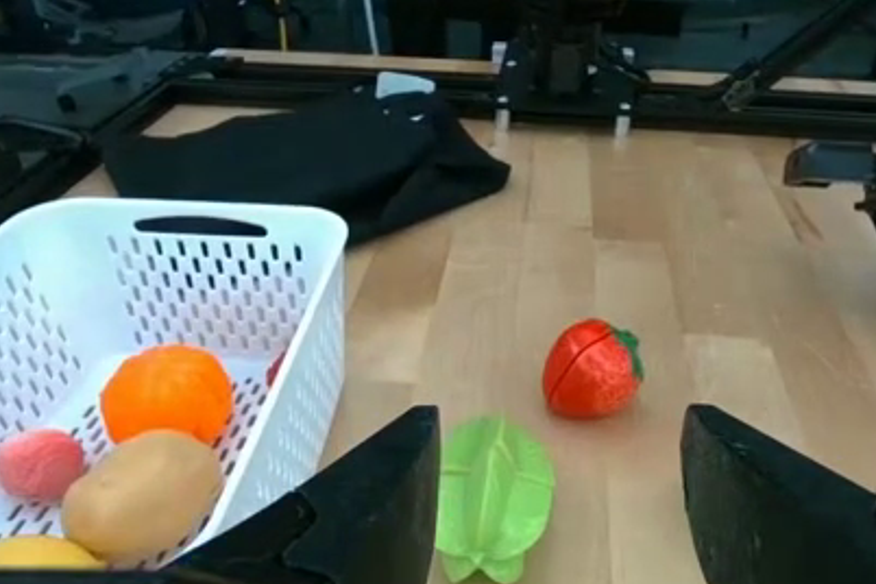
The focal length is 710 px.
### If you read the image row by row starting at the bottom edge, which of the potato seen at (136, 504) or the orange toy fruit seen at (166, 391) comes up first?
the potato

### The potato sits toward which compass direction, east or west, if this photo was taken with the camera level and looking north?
west

